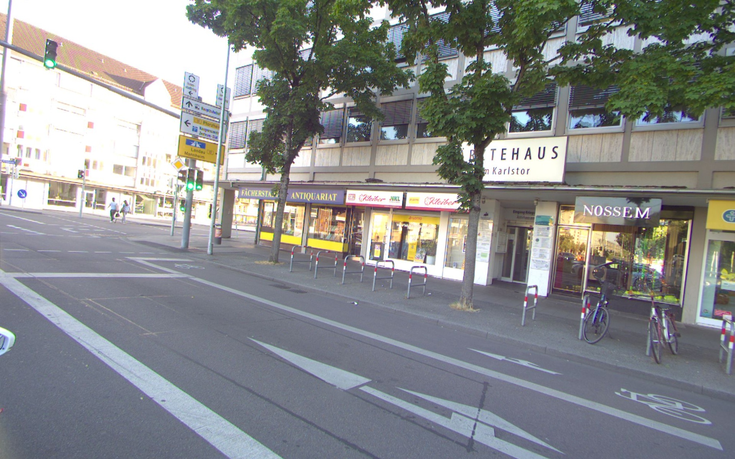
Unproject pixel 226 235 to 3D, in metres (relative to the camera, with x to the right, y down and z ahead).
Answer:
(-8.57, -0.27, 22.65)

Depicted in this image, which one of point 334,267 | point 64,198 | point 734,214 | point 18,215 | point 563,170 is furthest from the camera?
point 64,198

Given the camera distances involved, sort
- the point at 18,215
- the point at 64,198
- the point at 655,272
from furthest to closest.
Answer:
1. the point at 64,198
2. the point at 18,215
3. the point at 655,272

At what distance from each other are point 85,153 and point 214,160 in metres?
45.2

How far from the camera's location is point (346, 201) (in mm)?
16946

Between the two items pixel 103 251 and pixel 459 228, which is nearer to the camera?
pixel 103 251

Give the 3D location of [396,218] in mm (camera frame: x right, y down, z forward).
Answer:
(1122, -835, 15395)

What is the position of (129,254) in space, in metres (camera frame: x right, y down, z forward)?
(-7.59, 0.47, 11.98)

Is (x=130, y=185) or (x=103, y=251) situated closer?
(x=103, y=251)

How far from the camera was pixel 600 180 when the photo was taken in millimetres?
11302

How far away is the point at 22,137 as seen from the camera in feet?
143

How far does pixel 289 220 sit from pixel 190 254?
6.63 m

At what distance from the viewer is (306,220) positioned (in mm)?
18301

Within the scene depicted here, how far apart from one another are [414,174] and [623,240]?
7399mm

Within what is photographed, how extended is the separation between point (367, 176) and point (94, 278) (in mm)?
10941

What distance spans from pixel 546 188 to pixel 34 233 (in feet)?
60.4

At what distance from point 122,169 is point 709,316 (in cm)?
6233

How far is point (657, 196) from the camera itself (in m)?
8.99

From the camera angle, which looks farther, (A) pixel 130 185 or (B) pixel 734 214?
(A) pixel 130 185

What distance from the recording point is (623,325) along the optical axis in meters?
8.97

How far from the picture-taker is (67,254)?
34.1 ft

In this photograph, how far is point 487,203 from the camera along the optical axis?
13.1 m

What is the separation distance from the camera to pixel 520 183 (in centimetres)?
1088
